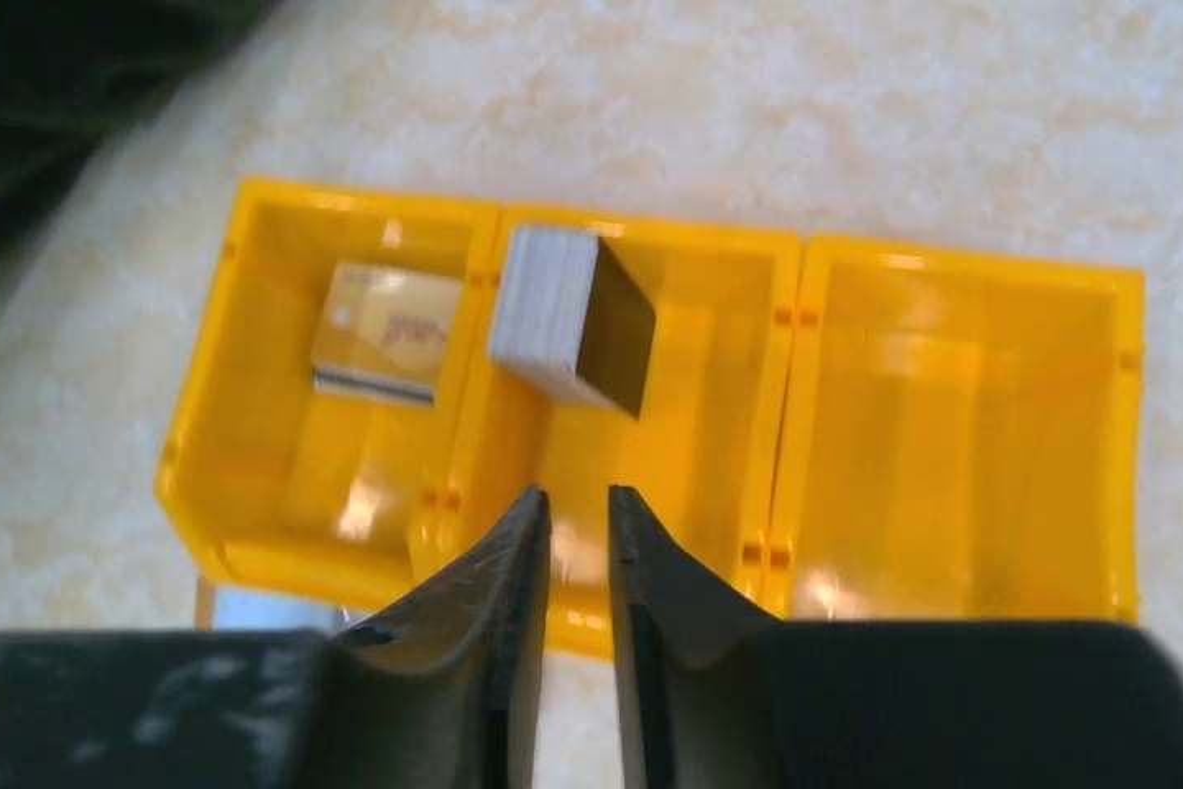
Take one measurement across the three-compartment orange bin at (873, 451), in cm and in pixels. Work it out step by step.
Real size ≈ 36.1 cm
Edge pixels: (184, 390), (1131, 490)
Size in the image = √((1131 - 184)² + (490 - 390)²) = 952 px
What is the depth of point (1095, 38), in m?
0.354
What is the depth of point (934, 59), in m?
0.362
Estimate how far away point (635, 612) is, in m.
0.084
